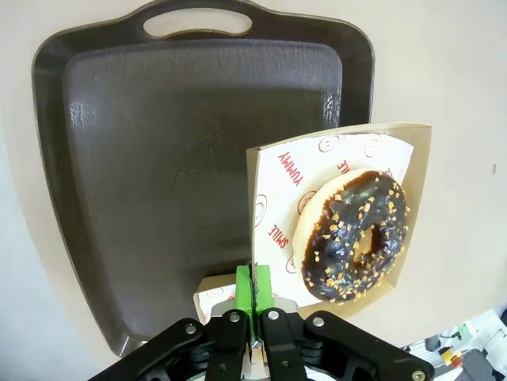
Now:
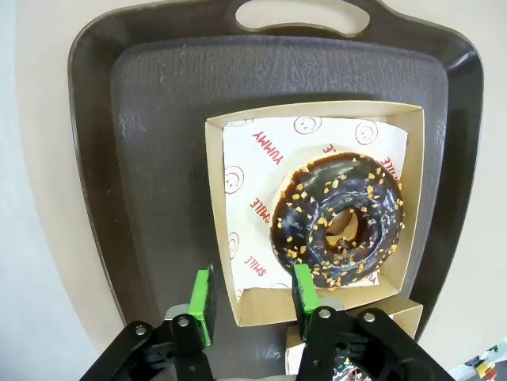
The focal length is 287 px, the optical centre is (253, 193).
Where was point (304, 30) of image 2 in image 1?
[199, 34]
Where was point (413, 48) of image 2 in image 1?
[300, 39]
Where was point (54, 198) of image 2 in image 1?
[25, 168]
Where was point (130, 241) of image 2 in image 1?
[77, 200]
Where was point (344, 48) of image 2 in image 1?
[233, 45]
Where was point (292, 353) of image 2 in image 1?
[201, 300]
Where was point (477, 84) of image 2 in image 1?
[366, 67]
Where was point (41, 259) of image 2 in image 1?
[16, 218]
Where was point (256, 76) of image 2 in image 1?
[161, 73]
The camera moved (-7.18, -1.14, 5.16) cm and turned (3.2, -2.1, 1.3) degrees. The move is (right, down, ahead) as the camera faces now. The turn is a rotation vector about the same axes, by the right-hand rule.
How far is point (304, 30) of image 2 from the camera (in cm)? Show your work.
Same point in image 1: (199, 34)
Lens distortion: too large to triangulate
Depth by eye ≈ 16.1 cm
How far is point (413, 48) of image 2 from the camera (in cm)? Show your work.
Same point in image 1: (300, 39)
Lens distortion: too large to triangulate
Depth by eye ≈ 16.7 cm
